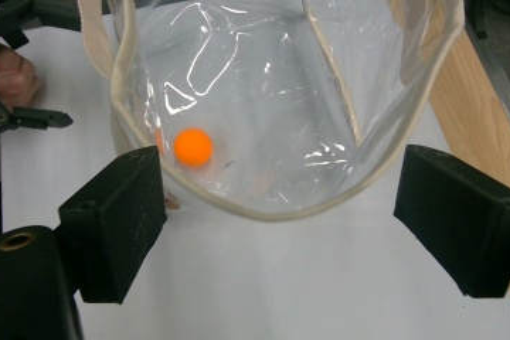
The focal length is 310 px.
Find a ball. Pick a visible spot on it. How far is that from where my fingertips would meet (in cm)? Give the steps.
Where the fingertips would meet: at (283, 187), depth ≈ 11.2 cm
Ball: at (193, 148), depth ≈ 31.4 cm
Ahead = object depth − fingertip depth = 31.4 − 11.2 = 20.2 cm
Right of the fingertips ≈ -7.5 cm
Down from the fingertips ≈ -2.9 cm
Total distance = √(ahead² + right² + down²) = √(20.2² + (-7.5)² + (-2.9)²) = 21.7 cm
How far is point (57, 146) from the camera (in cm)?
34.5
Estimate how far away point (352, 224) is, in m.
0.324
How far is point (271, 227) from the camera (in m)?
0.323
